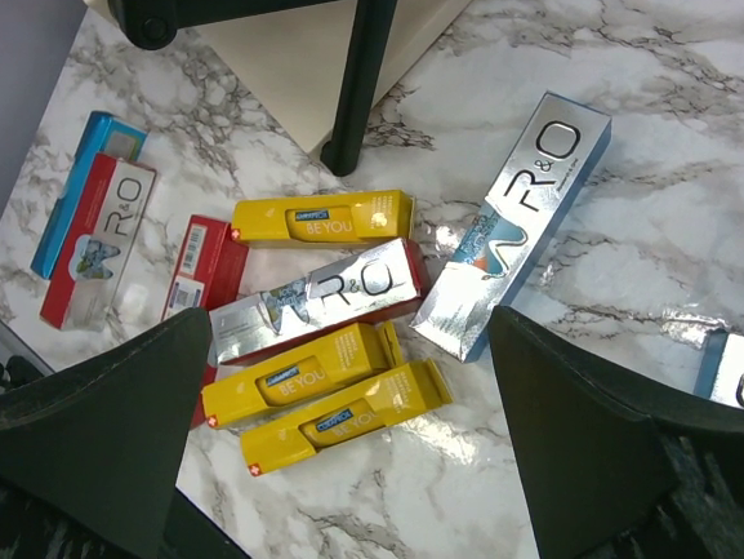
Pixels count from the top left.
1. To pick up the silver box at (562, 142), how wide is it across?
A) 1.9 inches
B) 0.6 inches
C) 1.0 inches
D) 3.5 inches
A
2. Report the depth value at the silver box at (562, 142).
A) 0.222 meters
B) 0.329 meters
B
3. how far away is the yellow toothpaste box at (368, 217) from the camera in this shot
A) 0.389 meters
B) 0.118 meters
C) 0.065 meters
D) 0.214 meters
A
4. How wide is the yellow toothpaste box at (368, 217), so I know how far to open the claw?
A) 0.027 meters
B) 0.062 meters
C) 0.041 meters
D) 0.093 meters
C
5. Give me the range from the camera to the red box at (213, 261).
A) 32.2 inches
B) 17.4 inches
B
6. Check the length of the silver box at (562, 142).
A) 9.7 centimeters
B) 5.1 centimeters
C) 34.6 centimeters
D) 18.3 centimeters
D
